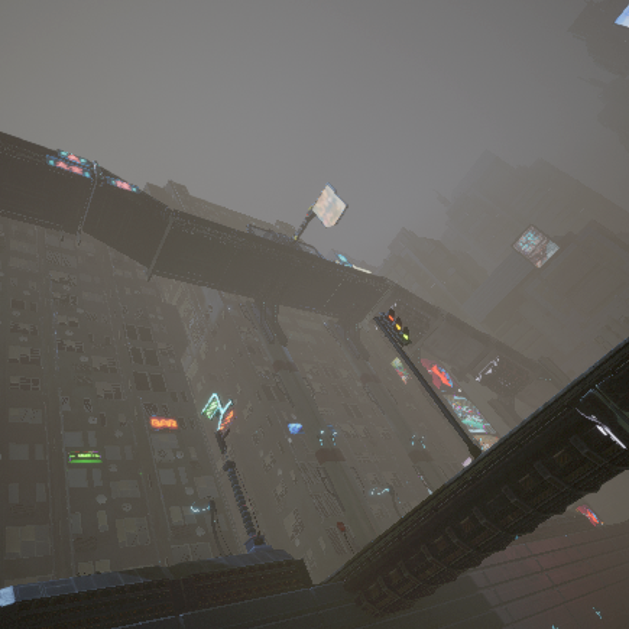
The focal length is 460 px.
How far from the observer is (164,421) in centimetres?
3352

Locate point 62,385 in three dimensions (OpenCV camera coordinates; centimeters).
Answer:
(-1808, 509, 3088)

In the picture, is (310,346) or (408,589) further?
(310,346)

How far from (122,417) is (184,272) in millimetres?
12640

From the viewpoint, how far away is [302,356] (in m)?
58.8

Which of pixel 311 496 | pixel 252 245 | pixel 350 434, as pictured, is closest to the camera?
pixel 311 496

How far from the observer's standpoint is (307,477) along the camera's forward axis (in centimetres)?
3772

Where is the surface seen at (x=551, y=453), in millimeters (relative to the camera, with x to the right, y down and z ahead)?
(7331, 4440, 15144)

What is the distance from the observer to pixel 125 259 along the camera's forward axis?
4831 cm

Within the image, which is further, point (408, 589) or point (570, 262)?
point (570, 262)

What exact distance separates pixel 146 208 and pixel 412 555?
2856 cm

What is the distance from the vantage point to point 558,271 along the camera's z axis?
253 ft

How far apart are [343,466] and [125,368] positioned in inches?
768

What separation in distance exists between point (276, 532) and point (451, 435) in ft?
107

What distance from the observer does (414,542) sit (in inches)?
684

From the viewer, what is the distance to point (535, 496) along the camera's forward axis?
596 inches

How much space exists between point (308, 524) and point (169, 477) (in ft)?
39.7

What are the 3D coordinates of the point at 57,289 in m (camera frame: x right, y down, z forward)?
(-22.53, -2.11, 38.36)

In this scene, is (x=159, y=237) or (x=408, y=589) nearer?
(x=408, y=589)

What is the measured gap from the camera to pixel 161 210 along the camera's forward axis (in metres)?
34.2

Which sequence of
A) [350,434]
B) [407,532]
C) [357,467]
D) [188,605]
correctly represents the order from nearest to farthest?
[188,605]
[407,532]
[357,467]
[350,434]

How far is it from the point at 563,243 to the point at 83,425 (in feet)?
251

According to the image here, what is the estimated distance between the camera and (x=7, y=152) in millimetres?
29318
